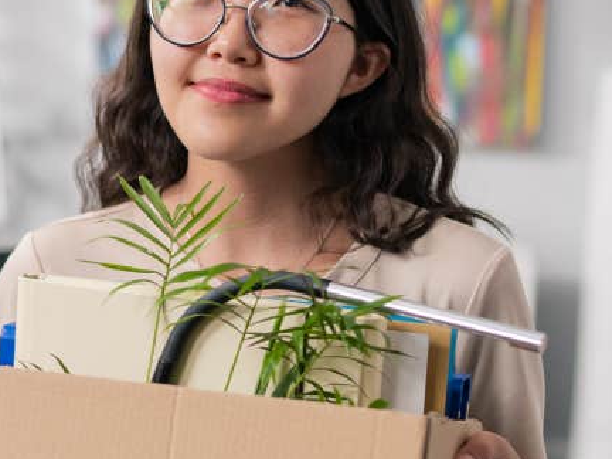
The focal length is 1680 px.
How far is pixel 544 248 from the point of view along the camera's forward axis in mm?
5732

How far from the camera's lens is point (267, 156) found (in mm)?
1203

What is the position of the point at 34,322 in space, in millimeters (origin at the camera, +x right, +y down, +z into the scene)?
(-156, 53, 958)

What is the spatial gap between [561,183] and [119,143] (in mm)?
4478

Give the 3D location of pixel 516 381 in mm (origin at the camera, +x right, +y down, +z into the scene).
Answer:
(136, 100, 1115)

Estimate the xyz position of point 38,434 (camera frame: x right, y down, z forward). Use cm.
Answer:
(-14, 11, 88)

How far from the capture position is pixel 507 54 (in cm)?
561

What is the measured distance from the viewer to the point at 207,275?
3.01 feet

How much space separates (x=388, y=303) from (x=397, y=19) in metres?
0.35

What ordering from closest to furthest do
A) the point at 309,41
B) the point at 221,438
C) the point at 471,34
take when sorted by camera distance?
the point at 221,438 → the point at 309,41 → the point at 471,34

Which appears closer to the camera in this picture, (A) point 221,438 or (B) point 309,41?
(A) point 221,438

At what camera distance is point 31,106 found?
19.0 ft

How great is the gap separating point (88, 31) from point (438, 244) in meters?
4.69

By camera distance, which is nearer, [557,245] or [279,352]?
[279,352]

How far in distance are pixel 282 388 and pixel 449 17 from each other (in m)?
4.78

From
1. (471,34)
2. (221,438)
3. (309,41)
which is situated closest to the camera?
(221,438)

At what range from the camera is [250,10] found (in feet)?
3.62

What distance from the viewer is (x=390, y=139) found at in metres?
1.24

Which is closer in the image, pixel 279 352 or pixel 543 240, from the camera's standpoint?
pixel 279 352

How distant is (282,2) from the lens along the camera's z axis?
43.7 inches

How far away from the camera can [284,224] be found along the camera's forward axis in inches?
47.5

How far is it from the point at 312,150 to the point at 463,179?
14.5ft

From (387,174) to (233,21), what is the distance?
19 cm
